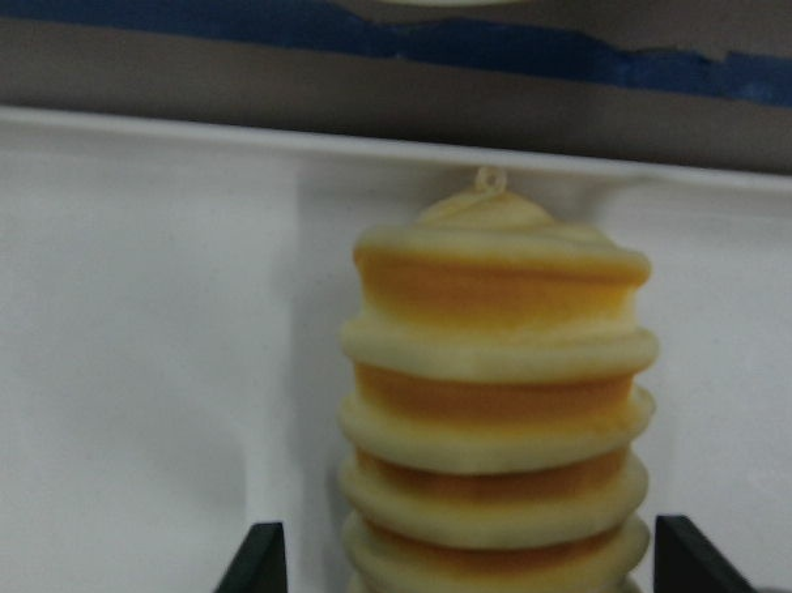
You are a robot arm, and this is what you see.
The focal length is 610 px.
On the wrist cam picture, the tray located at (178, 284) is away from where the fingers aim, vertically, by 66 mm up.
Compared with the fingertips, the tray located at (178, 284) sits off to the side by 69 mm to the left.
